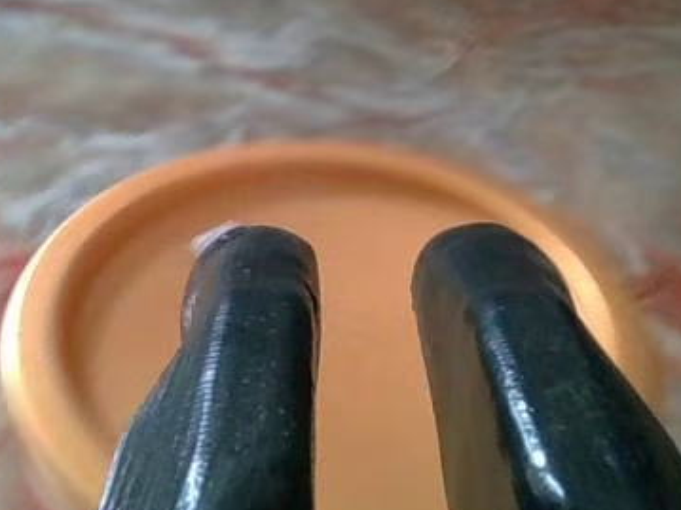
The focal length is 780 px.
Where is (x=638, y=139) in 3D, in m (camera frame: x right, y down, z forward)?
(0.129, -0.050, 0.335)

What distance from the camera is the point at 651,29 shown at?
0.449 m

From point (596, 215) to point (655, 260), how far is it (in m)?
0.029

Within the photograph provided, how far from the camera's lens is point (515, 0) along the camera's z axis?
0.472 metres

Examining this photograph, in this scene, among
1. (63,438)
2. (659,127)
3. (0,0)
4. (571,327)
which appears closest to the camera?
(571,327)

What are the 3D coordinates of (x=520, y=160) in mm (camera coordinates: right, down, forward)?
(73, -39, 312)

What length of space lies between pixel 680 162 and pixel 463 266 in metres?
0.271

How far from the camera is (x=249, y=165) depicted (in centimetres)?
20.1

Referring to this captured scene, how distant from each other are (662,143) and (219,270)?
0.296 metres

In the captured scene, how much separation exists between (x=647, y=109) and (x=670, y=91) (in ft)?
0.094

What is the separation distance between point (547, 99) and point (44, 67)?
23.6 centimetres

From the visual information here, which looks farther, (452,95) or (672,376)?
(452,95)

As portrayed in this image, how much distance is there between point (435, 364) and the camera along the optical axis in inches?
3.56

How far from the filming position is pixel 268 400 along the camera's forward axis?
0.217 ft

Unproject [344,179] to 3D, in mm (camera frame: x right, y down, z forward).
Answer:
(1, -20, 207)

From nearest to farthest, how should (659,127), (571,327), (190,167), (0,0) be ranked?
(571,327) → (190,167) → (659,127) → (0,0)

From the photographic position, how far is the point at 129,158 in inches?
11.40

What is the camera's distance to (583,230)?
27.6 centimetres

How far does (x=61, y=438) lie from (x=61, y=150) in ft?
0.593

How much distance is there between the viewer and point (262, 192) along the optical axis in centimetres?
20.3

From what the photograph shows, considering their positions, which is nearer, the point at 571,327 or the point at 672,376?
the point at 571,327

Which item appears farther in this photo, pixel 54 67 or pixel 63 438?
pixel 54 67

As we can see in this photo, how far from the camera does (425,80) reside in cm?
36.6
